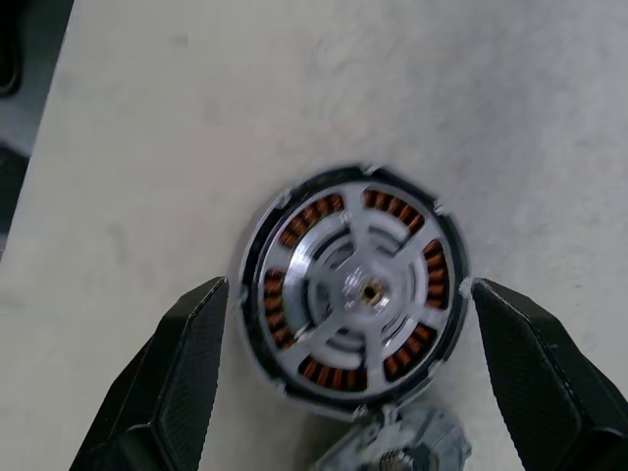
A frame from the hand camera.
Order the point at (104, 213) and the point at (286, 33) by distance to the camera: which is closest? The point at (104, 213).
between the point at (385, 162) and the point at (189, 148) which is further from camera The point at (385, 162).
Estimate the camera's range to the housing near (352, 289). 13.2 cm.
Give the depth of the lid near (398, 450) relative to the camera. 13.8 cm.
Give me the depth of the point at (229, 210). 13.8 cm.
